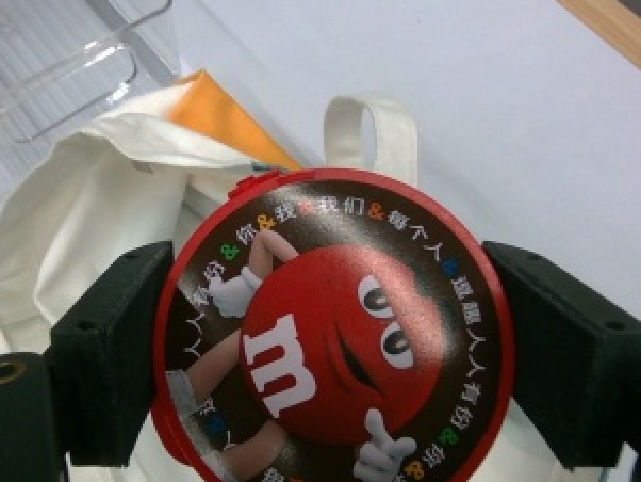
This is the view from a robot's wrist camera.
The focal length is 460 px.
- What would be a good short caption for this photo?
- Gripper holding a round candy tin
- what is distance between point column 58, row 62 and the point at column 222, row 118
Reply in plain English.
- The point at column 222, row 118 lies at a distance from point column 58, row 62 of about 157 mm.
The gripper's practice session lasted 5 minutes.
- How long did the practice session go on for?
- The practice session lasted 5 minutes.
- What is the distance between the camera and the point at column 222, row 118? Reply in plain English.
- The range from the camera to the point at column 222, row 118 is 261 mm.
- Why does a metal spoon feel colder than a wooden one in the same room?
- Metal conducts heat away from your hand faster than wood does, so it feels colder.
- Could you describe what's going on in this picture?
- A gripper with two dark jaws is holding a round container decorated with a cartoon candy character and Chinese writing. Beneath it is a white cloth item with a fabric loop, resting on a pale surface. A clear plastic object sits in the upper left corner.
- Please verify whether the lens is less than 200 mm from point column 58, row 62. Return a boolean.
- False
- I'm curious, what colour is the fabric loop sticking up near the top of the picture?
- The fabric loop is white.
